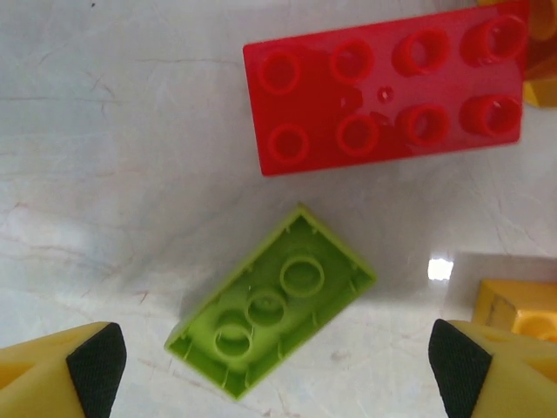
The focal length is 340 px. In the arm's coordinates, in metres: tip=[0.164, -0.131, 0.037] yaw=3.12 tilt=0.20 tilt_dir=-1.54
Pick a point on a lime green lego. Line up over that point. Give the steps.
Lime green lego: at (302, 276)
Spot straight below the gripper: (276, 312)
Offset right in the image ≈ 0.008 m
Offset up in the image ≈ 0.011 m
Image right, in the arm's axes = (cos(yaw), sin(yaw)) = (cos(3.12), sin(3.12)) = (-1.000, 0.022)
Image up, in the arm's axes = (-sin(yaw), cos(yaw)) = (-0.022, -1.000)
Move = offset right * image right + offset up * image up = 0.008 * (-1.000, 0.022) + 0.011 * (-0.022, -1.000) = (-0.008, -0.011) m
Goal = tip + move = (0.164, -0.131) + (-0.008, -0.011) = (0.156, -0.142) m
Length of the move = sqrt((-0.008)^2 + (-0.011)^2) = 0.014 m
Lined up before moving (within 0.02 m)? 0.014 < 0.02, so yes
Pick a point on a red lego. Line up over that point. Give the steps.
Red lego: at (428, 84)
Spot straight below the gripper: (276, 312)
Offset right in the image ≈ 0.035 m
Offset up in the image ≈ 0.065 m
Image right, in the arm's axes = (cos(yaw), sin(yaw)) = (cos(3.12), sin(3.12)) = (-1.000, 0.022)
Image up, in the arm's axes = (-sin(yaw), cos(yaw)) = (-0.022, -1.000)
Move = offset right * image right + offset up * image up = 0.035 * (-1.000, 0.022) + 0.065 * (-0.022, -1.000) = (-0.036, -0.064) m
Goal = tip + move = (0.164, -0.131) + (-0.036, -0.064) = (0.128, -0.195) m
Length of the move = sqrt((-0.036)^2 + (-0.064)^2) = 0.073 m
Lined up before moving (within 0.02 m)? 0.073 >= 0.02, so no
